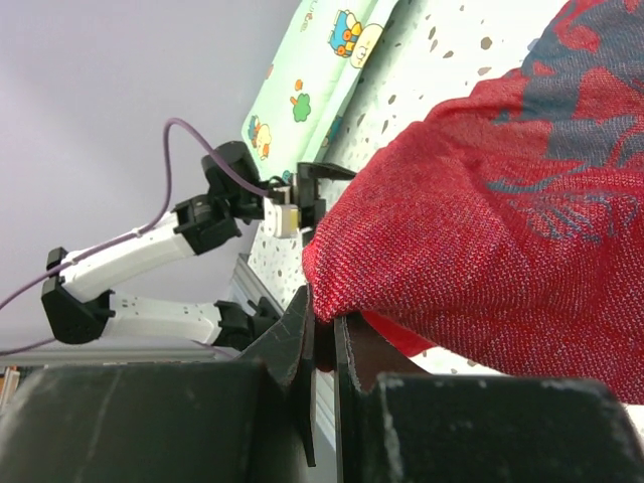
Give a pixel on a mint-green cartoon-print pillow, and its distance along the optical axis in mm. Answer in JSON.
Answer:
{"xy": [312, 81], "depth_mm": 711}

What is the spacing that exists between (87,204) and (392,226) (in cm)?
89.5

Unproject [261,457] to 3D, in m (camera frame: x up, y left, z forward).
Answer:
(-0.023, 0.007, 0.043)

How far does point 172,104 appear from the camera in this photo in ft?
2.756

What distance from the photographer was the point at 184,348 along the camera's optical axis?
3.443ft

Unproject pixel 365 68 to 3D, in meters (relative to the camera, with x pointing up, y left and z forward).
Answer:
(0.329, -0.066, 0.724)

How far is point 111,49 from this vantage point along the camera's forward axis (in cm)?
75.0

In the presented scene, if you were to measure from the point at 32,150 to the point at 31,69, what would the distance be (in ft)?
0.479

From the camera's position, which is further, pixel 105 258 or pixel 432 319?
pixel 105 258

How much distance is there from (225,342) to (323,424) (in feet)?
0.782

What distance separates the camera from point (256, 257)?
99.6cm

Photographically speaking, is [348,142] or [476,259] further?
[348,142]

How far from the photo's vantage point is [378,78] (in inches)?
27.15

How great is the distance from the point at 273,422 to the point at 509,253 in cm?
11.2

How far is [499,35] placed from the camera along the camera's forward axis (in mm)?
501

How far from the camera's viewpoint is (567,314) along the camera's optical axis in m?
0.146

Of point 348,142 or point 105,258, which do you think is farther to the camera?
point 348,142

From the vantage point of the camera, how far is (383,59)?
686 millimetres
